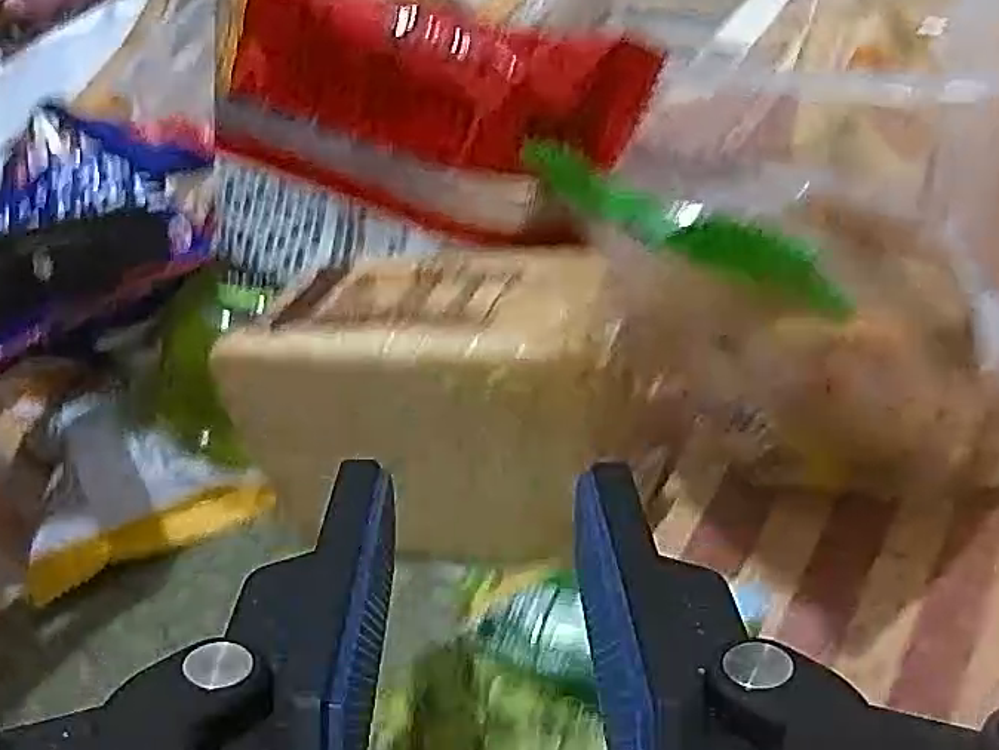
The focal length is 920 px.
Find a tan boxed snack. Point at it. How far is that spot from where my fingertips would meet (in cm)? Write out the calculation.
Where the fingertips would meet: at (482, 526), depth ~ 12.9 cm
Tan boxed snack: at (464, 368), depth ~ 14.9 cm
Forward = object depth - fingertip depth = 14.9 - 12.9 = 2.0 cm
Right of the fingertips ~ -0.3 cm
Down from the fingertips ~ -2.1 cm
Total distance = sqrt(forward**2 + right**2 + down**2) = sqrt(2.0**2 + (-0.3)**2 + (-2.1)**2) = 2.9 cm
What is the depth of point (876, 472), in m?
0.15
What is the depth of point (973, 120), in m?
0.15
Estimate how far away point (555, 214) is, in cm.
18.1
